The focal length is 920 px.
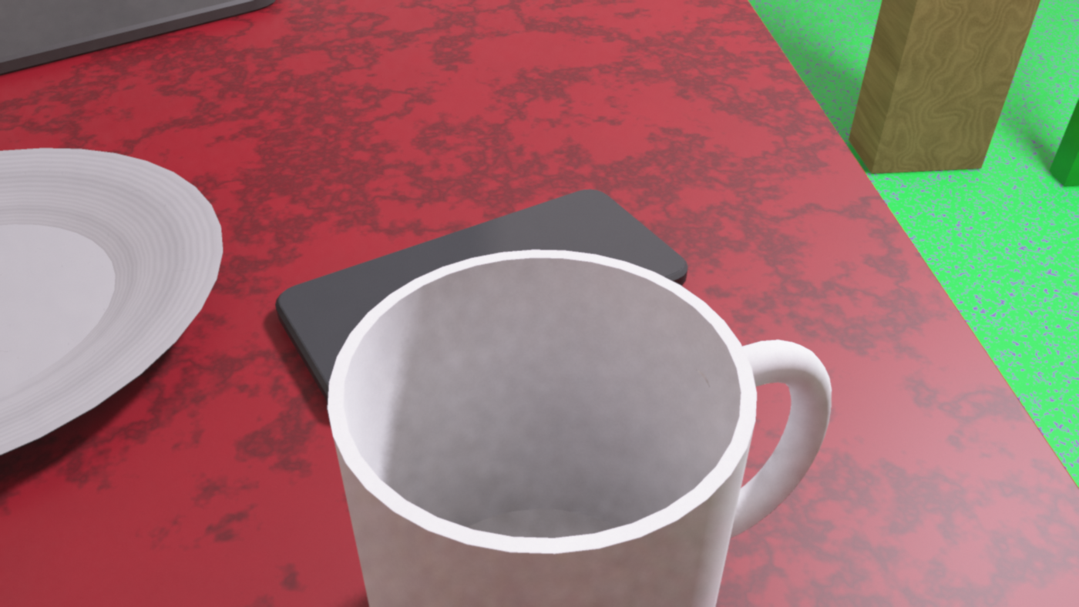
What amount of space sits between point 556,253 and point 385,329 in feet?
0.146

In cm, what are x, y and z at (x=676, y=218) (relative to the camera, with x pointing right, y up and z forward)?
(6.0, 3.8, 40.6)

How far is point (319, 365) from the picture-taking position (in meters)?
0.321

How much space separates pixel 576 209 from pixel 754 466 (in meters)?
0.146

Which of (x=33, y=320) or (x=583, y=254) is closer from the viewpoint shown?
(x=583, y=254)

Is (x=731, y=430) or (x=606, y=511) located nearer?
(x=731, y=430)

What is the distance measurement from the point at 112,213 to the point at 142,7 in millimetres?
234

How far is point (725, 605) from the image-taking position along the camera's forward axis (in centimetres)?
25.8

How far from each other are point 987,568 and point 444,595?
0.586 ft

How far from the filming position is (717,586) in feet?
0.658

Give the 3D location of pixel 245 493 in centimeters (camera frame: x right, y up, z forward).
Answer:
(-9.2, -6.0, 28.9)

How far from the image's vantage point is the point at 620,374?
0.772 ft

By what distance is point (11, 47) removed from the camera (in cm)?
52.1

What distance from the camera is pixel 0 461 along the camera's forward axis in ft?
0.981

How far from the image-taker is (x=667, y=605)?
177mm

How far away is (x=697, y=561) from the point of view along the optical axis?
0.576 feet

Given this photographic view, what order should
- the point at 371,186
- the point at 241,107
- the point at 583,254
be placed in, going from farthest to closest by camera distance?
the point at 241,107
the point at 371,186
the point at 583,254

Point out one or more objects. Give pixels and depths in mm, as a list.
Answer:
- mug (558, 436): 258 mm
